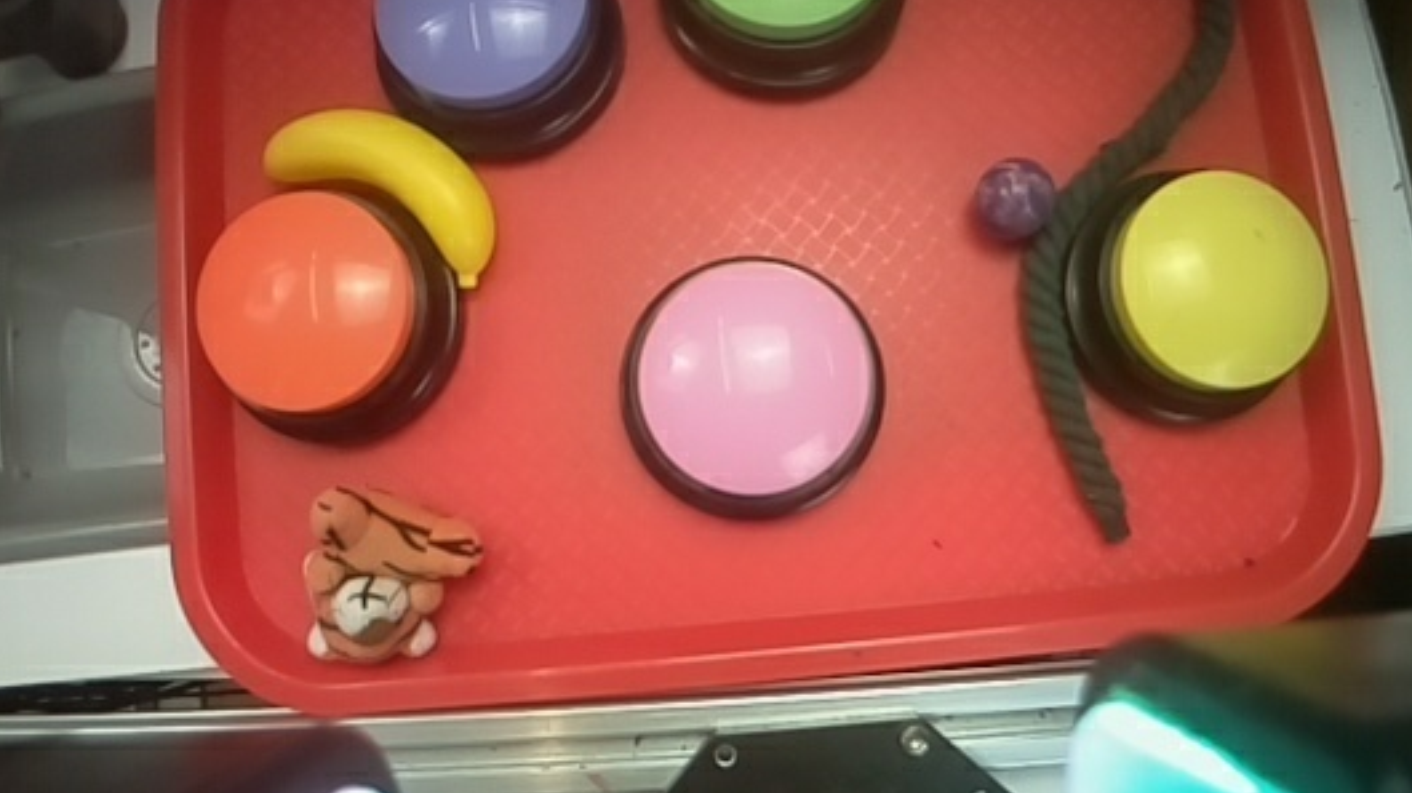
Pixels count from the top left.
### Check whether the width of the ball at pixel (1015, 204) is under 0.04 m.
yep

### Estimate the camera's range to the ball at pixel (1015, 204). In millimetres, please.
Estimated at 289 mm.

